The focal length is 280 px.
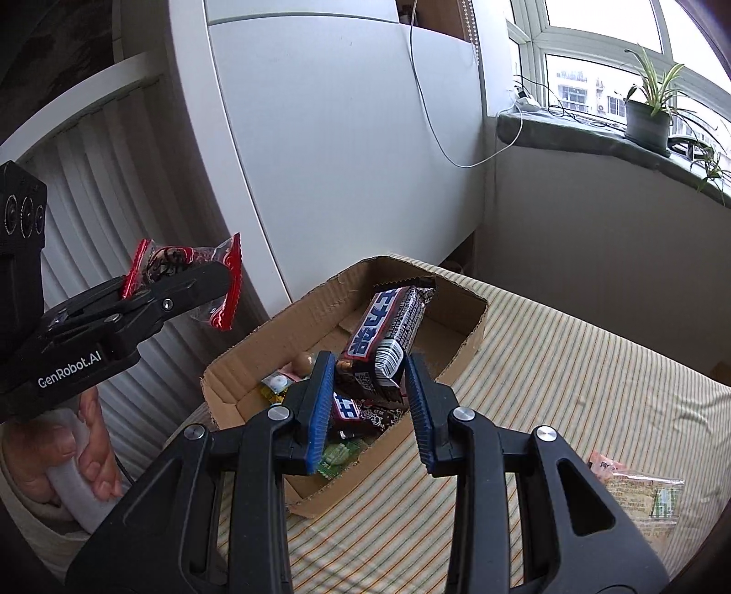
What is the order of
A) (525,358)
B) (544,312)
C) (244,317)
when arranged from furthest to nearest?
(244,317) → (544,312) → (525,358)

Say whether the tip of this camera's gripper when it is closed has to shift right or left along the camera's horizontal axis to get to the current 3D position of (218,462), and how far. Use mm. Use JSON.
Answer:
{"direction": "left", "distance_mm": 43}

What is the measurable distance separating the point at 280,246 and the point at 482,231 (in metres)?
0.653

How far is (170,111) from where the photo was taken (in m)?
0.230

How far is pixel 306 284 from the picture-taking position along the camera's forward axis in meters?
0.373

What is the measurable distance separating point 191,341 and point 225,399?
20.1cm

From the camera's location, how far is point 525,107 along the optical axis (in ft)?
2.165

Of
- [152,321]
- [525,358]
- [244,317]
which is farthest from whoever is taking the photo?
[244,317]

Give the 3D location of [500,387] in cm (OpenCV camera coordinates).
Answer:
(13.4, 9.8, 24.7)

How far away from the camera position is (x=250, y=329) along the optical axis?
0.469 m

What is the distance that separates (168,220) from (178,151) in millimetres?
97

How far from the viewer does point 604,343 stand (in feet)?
0.807

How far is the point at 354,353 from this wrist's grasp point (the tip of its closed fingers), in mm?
23

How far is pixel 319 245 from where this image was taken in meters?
0.368

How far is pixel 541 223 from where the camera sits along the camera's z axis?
62.3 centimetres

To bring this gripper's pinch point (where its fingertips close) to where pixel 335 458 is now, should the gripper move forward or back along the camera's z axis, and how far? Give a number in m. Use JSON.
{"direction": "forward", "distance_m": 0.079}

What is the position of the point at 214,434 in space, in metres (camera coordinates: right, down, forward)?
(-0.047, 0.045, 0.069)

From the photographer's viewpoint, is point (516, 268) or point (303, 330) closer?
point (303, 330)

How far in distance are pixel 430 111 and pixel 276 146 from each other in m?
0.317

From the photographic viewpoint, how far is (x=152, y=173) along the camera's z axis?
26.8 cm

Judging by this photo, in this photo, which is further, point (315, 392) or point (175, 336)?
point (175, 336)

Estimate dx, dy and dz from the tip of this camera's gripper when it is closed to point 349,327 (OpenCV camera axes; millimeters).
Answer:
(-22, 10, 209)

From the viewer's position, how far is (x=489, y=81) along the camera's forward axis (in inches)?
20.63

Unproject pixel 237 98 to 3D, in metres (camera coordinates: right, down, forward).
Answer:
(-0.128, -0.189, 0.211)

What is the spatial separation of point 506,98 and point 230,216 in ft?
2.768

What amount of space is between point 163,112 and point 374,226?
0.363m
